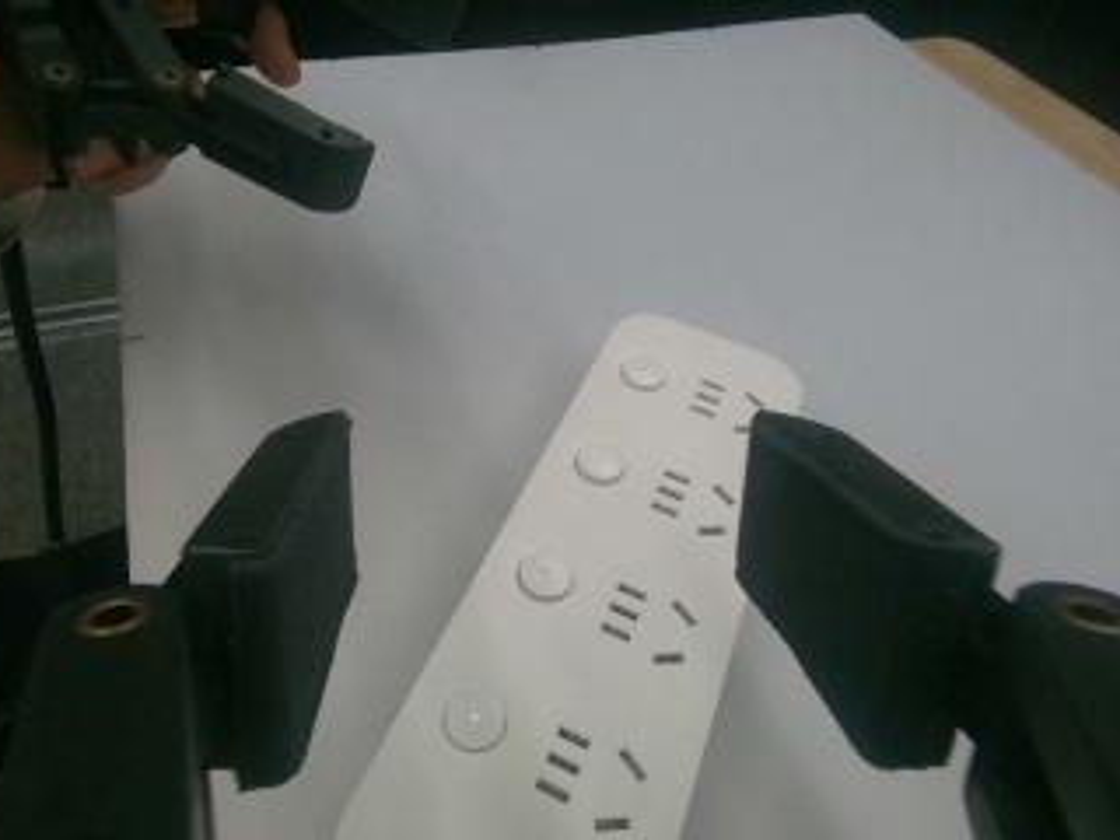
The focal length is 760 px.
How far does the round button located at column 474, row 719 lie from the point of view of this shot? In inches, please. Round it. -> 7 in
